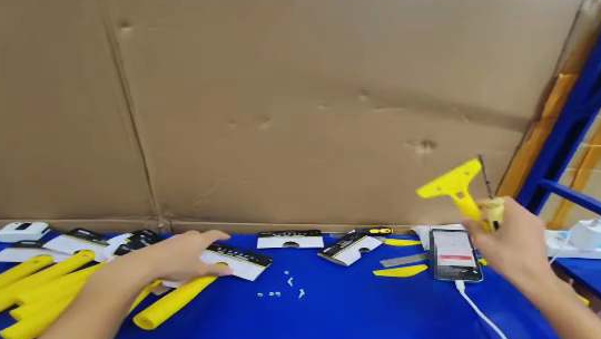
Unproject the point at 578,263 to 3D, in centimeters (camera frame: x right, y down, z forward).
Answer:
(54.4, 23.5, 58.0)

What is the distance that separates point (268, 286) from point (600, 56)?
26.20 inches

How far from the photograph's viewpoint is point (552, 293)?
293mm

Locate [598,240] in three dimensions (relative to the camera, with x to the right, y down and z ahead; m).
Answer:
(0.555, 0.169, 0.558)

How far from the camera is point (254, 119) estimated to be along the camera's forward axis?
0.570 meters

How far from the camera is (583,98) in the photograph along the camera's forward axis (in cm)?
54.3

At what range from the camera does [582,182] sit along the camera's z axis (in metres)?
0.630

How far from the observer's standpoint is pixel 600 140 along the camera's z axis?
0.594 metres

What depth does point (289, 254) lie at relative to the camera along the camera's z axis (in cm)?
56.6

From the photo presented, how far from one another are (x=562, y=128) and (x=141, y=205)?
744 mm

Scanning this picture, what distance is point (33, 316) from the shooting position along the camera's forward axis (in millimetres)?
404

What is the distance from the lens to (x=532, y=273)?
0.312 metres

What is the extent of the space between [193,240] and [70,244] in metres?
0.223

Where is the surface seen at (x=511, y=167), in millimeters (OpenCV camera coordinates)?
(392, -5, 617)

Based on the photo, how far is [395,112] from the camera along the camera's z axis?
1.886 ft
